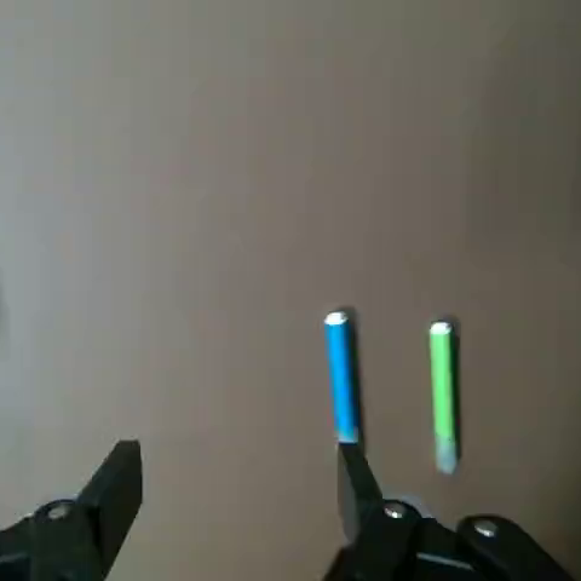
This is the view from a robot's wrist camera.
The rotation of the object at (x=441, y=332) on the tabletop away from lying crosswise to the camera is 82°.
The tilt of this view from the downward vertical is 16°.
